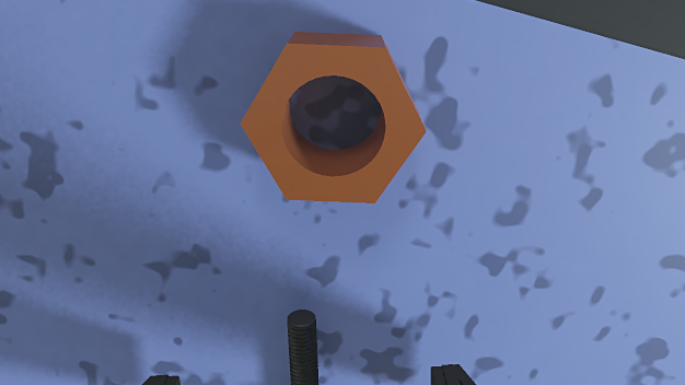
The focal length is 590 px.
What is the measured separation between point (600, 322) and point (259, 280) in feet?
0.235

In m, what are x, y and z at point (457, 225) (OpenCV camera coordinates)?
(0.023, 0.007, 0.114)

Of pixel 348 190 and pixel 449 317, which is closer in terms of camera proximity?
pixel 348 190

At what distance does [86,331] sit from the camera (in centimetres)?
12.5

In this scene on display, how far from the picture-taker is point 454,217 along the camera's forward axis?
0.114 m

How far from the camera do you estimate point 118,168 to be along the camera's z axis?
11.1cm

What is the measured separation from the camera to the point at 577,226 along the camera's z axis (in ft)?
0.374

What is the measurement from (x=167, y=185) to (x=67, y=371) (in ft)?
0.172

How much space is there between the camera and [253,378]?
0.130 m

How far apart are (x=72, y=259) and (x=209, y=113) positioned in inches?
1.70

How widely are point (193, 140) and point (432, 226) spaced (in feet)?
0.159

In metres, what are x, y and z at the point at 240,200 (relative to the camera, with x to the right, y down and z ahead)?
(-0.020, 0.002, 0.113)

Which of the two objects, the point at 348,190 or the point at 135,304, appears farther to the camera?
the point at 135,304

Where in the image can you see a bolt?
[303, 350]

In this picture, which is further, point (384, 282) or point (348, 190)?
point (384, 282)

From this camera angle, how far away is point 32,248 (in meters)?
0.118

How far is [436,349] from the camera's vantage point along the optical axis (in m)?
0.126

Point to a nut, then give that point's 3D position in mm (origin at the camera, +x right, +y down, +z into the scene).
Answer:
[316,163], at (-4, -5, 100)

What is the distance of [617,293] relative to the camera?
0.120 m
